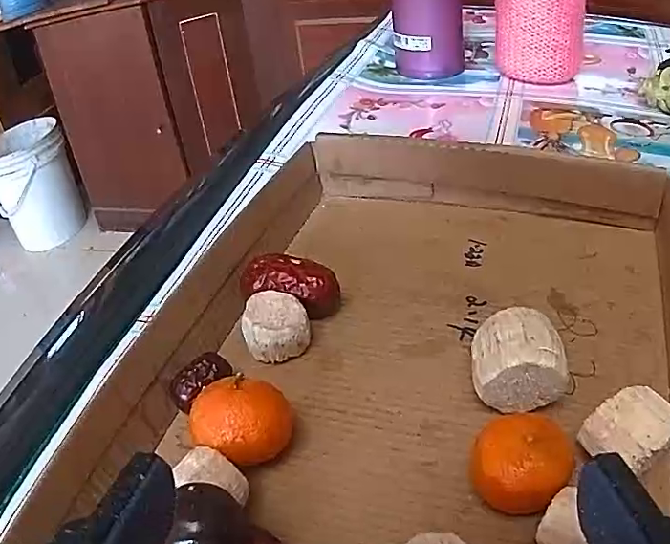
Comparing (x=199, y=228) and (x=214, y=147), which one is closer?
(x=199, y=228)

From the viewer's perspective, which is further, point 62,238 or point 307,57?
point 62,238

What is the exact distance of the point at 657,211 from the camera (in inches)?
10.86

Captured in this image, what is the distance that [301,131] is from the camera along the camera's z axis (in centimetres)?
41.9

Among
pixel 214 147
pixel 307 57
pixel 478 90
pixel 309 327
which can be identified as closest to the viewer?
pixel 309 327

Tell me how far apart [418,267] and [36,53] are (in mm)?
2073

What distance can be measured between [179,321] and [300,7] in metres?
1.301

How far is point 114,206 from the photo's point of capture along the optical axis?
174.8cm

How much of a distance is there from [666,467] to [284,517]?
13.7 cm

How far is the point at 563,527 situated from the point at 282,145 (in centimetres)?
31.9

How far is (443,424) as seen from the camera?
0.682ft

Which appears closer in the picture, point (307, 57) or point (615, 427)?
point (615, 427)

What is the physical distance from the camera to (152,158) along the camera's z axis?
1584 mm

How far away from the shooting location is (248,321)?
23.6cm

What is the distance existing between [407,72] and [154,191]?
4.268 feet

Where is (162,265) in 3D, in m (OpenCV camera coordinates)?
(-0.096, -0.004, 0.318)

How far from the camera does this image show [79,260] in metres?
1.720

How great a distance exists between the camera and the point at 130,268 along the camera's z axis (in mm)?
318

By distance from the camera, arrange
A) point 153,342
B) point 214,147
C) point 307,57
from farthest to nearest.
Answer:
point 214,147, point 307,57, point 153,342

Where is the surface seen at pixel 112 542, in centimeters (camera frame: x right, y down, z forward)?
(-3.6, 4.2, 8.1)

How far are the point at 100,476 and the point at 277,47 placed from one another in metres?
1.413

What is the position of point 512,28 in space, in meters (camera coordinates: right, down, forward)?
(0.144, -0.204, 0.442)

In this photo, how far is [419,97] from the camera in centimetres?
46.2
